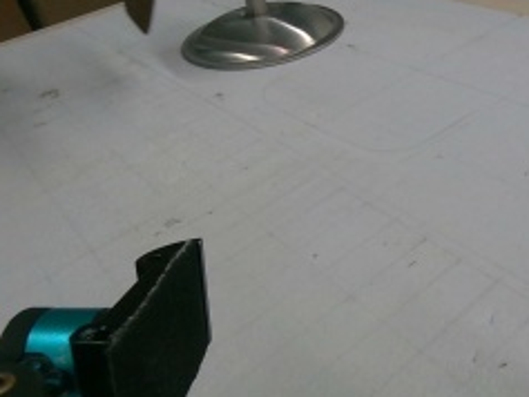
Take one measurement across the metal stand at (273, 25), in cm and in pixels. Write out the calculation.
Physical size ≈ 12.6 cm
Edges: (206, 25), (342, 25)
Size in the image = 342 - 206 = 136 px
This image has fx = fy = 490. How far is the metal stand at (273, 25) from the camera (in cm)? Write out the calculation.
Depth = focal length * physical size / size in the image = 490 * 12.6 / 136 = 45.4 cm
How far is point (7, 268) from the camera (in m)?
0.245
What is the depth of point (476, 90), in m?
0.318
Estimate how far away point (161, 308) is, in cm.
8.2
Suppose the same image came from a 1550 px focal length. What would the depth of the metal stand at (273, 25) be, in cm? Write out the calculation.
Depth = focal length * physical size / size in the image = 1550 * 12.6 / 136 = 143.6 cm
